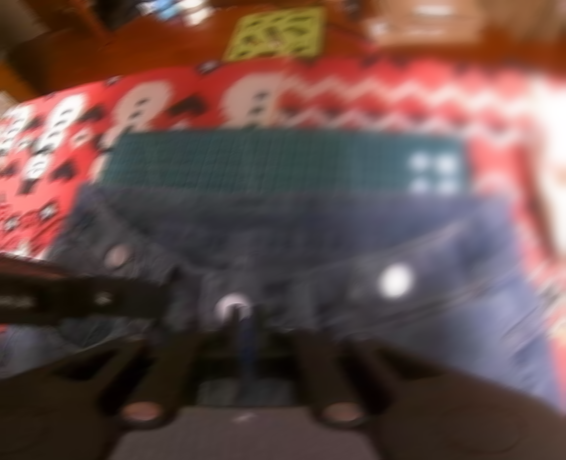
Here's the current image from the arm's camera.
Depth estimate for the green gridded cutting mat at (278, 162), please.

241 mm.

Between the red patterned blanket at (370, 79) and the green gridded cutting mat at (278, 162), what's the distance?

109 mm.

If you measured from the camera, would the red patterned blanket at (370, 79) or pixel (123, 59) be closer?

The red patterned blanket at (370, 79).

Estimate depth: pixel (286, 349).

90 mm.

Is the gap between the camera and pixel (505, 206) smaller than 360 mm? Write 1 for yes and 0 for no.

1

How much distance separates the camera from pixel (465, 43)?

877 mm.

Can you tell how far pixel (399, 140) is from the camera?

226 mm.

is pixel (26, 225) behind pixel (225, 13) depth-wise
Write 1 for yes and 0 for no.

0

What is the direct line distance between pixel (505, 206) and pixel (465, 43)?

1035 mm.

